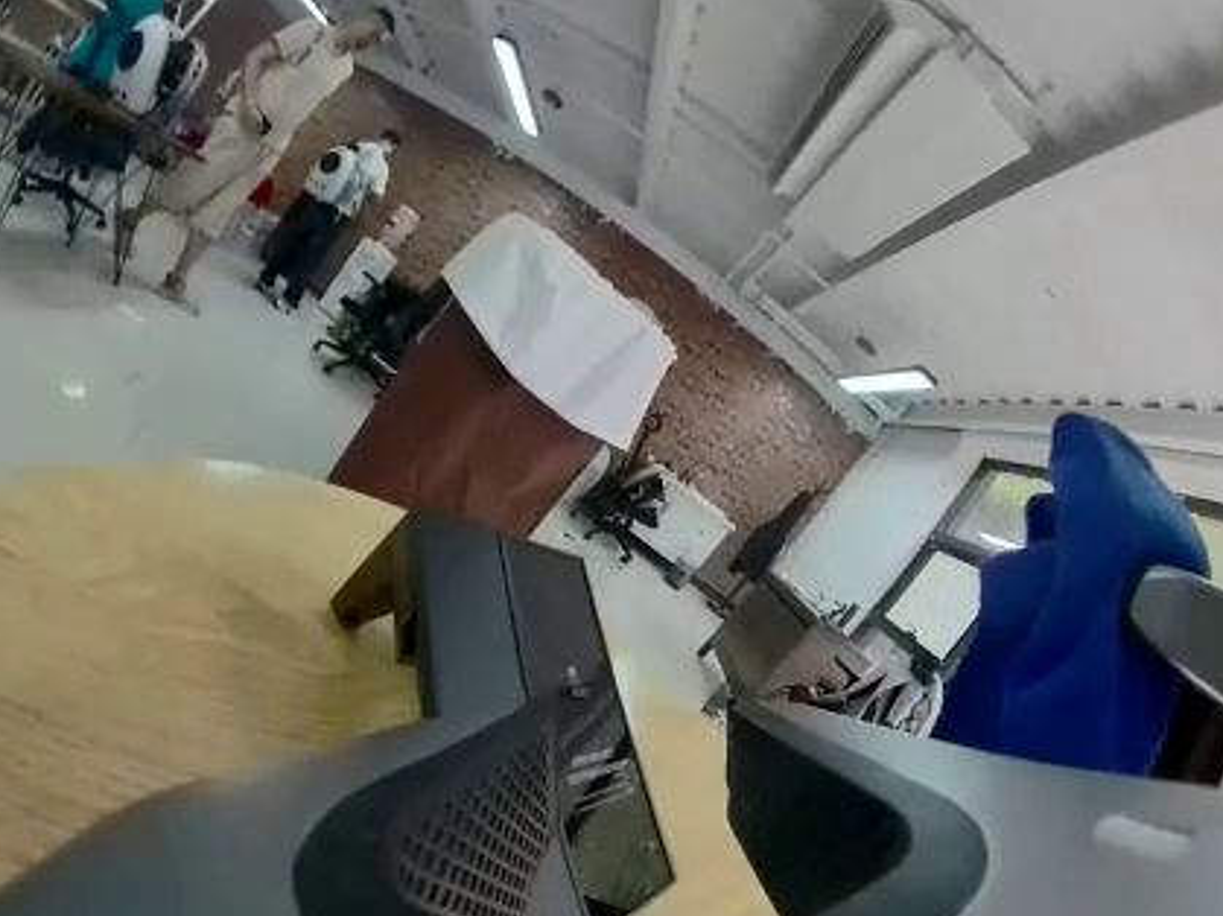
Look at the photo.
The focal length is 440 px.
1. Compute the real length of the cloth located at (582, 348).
about 43.6 cm
